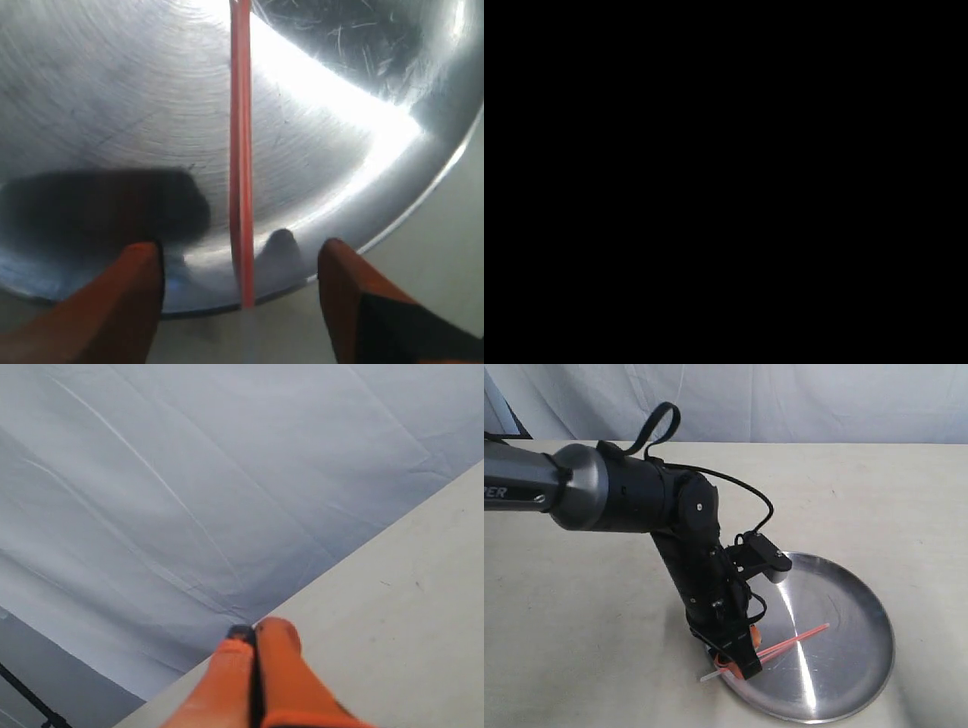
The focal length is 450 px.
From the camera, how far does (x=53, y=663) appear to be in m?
1.273

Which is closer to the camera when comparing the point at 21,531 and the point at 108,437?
the point at 108,437

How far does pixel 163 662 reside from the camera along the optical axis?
1.123 metres

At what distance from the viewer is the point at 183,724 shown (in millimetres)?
74

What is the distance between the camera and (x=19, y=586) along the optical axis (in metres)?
1.064

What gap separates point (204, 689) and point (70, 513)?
3.021ft

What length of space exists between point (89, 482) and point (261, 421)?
361 mm

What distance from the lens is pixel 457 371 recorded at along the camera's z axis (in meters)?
0.684

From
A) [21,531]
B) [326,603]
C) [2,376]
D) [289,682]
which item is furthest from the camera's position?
[21,531]

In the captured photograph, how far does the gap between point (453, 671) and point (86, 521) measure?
0.757 m

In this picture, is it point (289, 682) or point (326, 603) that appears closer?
point (289, 682)

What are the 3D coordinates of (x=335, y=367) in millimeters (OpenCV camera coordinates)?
(148, -281, 712)

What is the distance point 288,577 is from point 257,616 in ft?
0.428

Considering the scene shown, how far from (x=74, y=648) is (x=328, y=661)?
2.472 feet

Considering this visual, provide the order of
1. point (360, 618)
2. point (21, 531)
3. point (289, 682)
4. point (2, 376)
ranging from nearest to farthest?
point (289, 682)
point (360, 618)
point (2, 376)
point (21, 531)

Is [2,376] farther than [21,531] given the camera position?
No

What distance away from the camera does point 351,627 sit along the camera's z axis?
564 mm

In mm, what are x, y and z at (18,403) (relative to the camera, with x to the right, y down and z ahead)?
(-399, -256, 822)

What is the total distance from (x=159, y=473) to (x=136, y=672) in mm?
533

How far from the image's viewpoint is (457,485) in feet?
2.028

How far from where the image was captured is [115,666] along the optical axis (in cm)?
112.1

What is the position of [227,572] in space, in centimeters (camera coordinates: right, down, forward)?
(-3.0, 5.4, 95.8)

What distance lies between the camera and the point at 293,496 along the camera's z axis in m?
0.836
